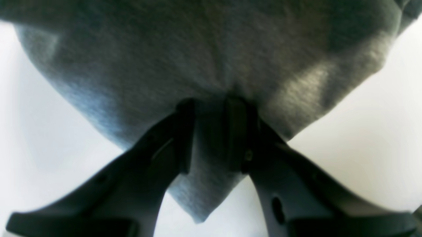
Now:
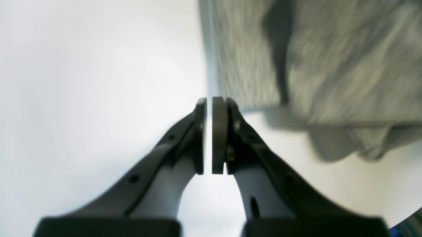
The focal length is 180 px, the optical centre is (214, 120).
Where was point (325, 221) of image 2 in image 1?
on the gripper
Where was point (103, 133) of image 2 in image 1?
[16, 147]
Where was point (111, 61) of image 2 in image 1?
[15, 46]
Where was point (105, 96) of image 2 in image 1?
[13, 96]
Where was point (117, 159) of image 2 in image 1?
[40, 180]
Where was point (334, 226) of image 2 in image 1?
on the gripper
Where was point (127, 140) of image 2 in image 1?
[50, 153]
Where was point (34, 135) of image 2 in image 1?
out of view
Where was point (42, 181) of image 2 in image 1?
out of view
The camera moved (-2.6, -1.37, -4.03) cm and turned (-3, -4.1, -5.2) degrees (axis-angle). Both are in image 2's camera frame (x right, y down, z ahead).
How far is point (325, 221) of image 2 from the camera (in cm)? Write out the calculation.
Same point in image 1: it moves with the camera, so can't triangulate
Estimated depth ≈ 4.1 cm
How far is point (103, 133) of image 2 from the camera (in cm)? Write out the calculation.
Same point in image 1: (16, 147)
Lens distortion: too large to triangulate
Estimated depth ≈ 18.3 cm
